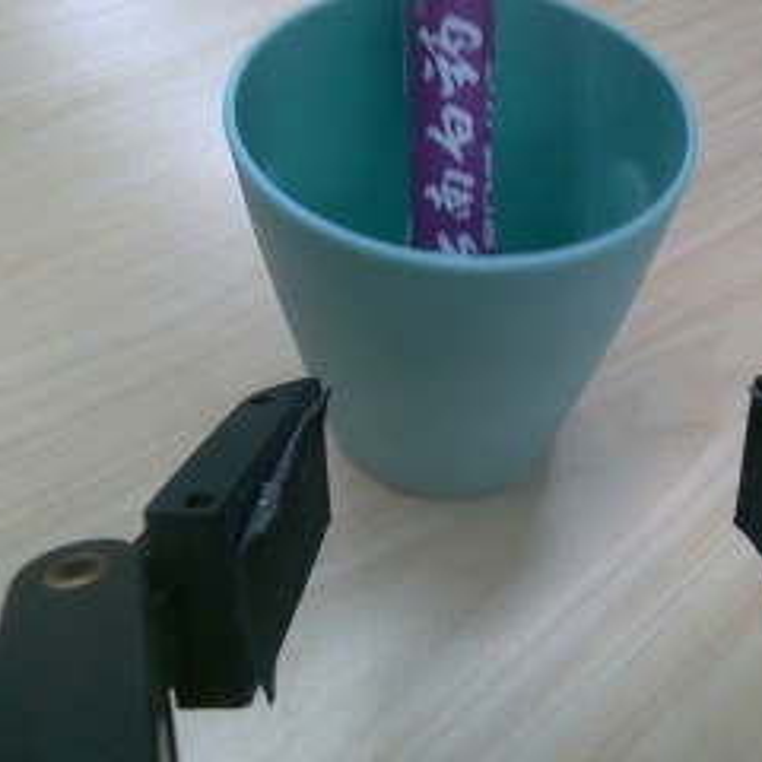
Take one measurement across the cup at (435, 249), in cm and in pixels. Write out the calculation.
True span ≈ 6.9 cm
Edge pixels: (261, 249), (655, 249)
Span in the image = 655 − 261 = 394 px
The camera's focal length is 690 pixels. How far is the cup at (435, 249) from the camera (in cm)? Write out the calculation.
Distance = focal length × true span / span in the image = 690 × 6.9 / 394 = 12.1 cm
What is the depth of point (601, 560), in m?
0.183
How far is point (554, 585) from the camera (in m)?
0.178
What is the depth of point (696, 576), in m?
0.182
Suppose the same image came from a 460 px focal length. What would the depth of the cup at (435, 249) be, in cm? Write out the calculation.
Distance = focal length × true span / span in the image = 460 × 6.9 / 394 = 8.1 cm
